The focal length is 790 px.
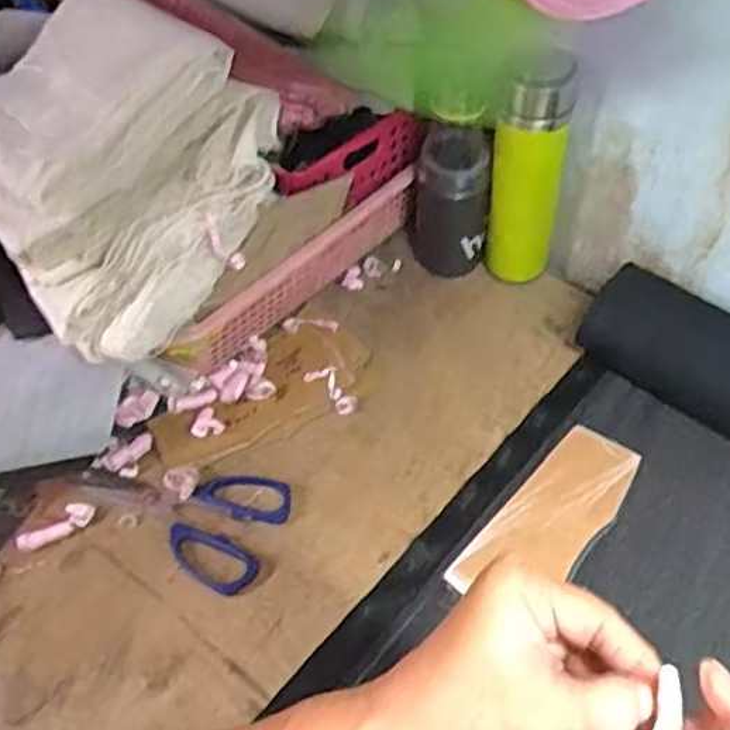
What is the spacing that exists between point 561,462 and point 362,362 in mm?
207

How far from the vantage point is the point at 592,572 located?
59.9 cm

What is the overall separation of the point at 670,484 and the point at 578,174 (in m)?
0.30

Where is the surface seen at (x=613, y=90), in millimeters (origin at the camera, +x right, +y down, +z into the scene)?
(206, -226, 638)

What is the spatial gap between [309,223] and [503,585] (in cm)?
45.3

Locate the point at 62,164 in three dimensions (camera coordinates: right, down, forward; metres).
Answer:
(-0.196, -0.132, 0.546)

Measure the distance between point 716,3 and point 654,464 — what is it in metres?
0.36

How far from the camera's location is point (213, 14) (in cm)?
69.6

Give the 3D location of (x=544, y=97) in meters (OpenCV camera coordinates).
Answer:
(0.149, -0.220, 0.643)

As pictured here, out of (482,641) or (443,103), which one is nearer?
(482,641)

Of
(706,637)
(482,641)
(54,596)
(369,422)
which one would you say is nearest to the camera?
(482,641)

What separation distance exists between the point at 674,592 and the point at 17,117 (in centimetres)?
59.7

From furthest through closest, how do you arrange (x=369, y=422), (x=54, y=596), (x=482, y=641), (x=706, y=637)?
(x=369, y=422) → (x=54, y=596) → (x=706, y=637) → (x=482, y=641)

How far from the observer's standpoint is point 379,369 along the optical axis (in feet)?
2.42

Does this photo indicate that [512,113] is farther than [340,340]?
No

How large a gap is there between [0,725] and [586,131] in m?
0.64

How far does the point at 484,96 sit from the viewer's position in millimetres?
667

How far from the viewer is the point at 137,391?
71.9 centimetres

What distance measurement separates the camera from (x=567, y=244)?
2.616 ft

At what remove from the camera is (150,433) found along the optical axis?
69.8 centimetres

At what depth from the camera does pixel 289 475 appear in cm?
67.7

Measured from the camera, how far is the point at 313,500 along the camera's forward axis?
659mm
